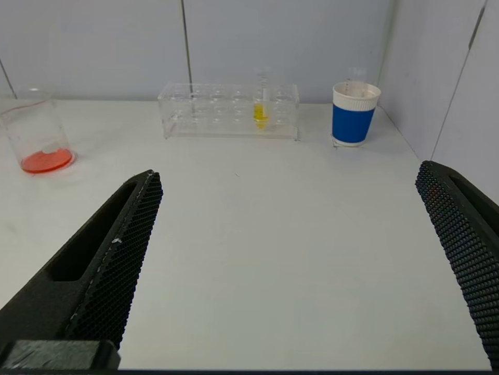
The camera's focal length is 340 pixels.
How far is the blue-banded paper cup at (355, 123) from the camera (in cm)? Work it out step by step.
True span ≈ 10.8 cm
Opposite edges: (354, 146), (357, 82)
Apparent span = √((357 − 354)² + (146 − 82)²) = 64 px
Depth = focal length × true span / apparent span = 340 × 10.8 / 64 = 57.4 cm
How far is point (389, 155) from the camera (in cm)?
55.8
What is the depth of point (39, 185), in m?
0.477
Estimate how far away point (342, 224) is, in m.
0.422
